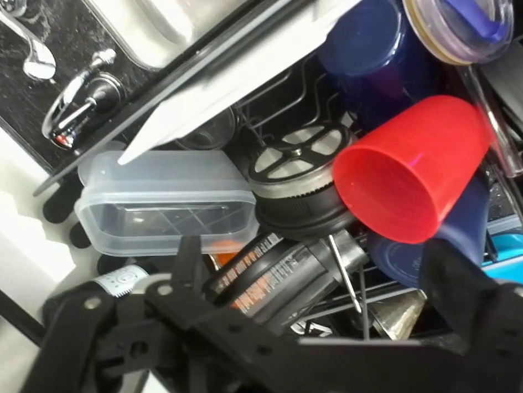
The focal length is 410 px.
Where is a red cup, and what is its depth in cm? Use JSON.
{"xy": [383, 173], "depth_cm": 28.6}
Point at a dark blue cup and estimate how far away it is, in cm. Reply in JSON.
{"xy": [378, 61], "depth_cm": 26.1}
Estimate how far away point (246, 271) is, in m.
0.353
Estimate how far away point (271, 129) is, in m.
0.421
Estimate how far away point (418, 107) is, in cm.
28.2
